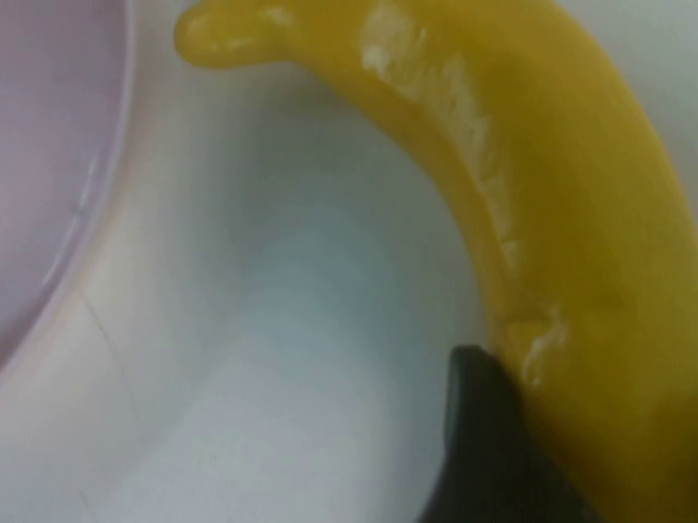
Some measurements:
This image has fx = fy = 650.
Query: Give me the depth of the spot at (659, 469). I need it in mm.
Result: 96 mm.
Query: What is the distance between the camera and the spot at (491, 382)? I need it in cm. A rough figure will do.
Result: 10 cm.
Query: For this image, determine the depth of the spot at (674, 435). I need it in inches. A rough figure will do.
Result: 4 in.
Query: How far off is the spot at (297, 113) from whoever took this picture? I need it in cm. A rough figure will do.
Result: 15 cm.
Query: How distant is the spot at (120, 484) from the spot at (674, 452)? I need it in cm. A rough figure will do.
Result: 11 cm.
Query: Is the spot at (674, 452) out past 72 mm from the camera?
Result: Yes.
